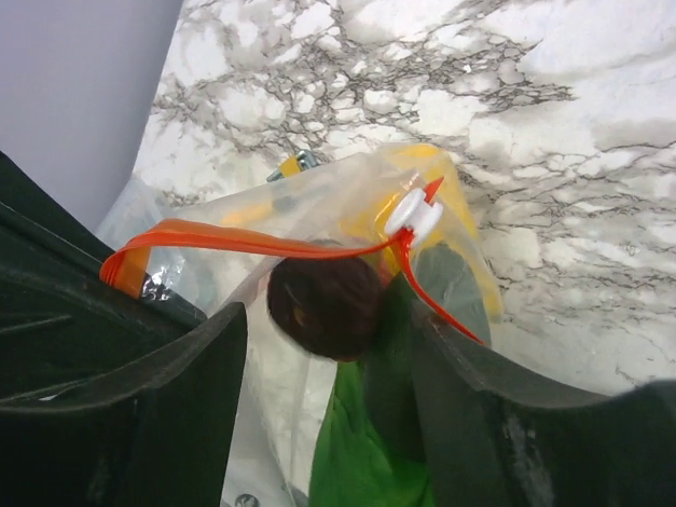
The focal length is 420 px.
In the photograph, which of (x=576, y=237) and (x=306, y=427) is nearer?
(x=576, y=237)

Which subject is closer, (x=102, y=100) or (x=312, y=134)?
(x=312, y=134)

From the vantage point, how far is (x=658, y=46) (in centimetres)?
28.2

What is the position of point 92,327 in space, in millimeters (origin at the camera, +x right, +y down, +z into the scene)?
(-67, 20, 115)

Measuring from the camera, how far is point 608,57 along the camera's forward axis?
0.298 metres

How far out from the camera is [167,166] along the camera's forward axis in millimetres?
570

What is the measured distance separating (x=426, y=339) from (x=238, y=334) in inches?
2.34

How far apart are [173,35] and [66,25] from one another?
0.503 feet

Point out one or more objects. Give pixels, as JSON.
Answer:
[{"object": "zipper", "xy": [254, 242]}]

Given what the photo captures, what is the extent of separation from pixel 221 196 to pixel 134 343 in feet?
1.314

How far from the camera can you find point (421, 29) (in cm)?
38.7

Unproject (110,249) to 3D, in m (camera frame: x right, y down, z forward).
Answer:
(-0.067, -0.001, 0.125)

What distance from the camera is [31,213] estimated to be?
0.373 ft

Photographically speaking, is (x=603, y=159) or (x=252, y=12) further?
(x=252, y=12)

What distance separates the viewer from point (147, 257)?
0.119m

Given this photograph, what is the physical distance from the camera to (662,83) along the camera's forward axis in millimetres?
278

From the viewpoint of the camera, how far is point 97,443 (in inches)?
2.30

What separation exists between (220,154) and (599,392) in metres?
0.449
